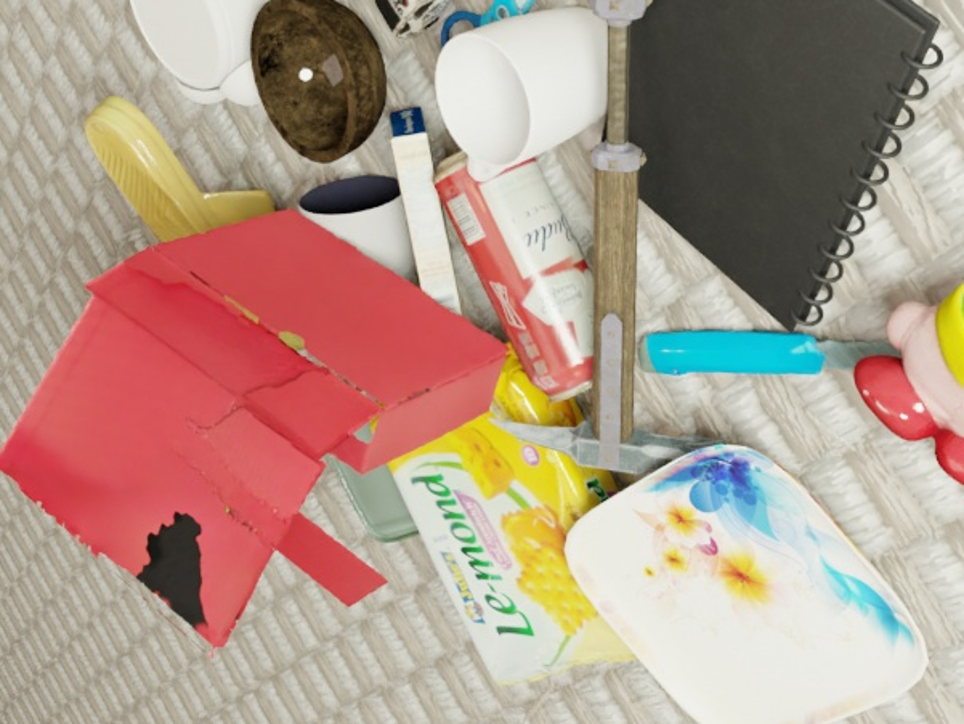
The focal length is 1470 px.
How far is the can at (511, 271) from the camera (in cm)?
94.4
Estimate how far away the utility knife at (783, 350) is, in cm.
85.3
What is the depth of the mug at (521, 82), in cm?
87.6
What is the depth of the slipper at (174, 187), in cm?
122.6
